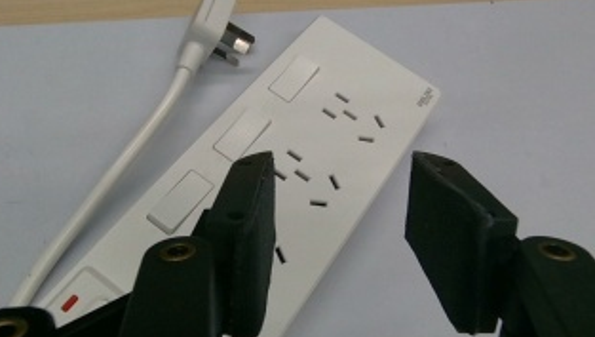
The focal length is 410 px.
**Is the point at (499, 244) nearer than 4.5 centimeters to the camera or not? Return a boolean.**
false

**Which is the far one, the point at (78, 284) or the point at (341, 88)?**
point at (341, 88)

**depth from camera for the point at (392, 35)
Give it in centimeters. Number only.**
27.6

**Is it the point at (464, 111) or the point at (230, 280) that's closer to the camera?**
point at (230, 280)

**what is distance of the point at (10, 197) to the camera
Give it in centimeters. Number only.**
20.3

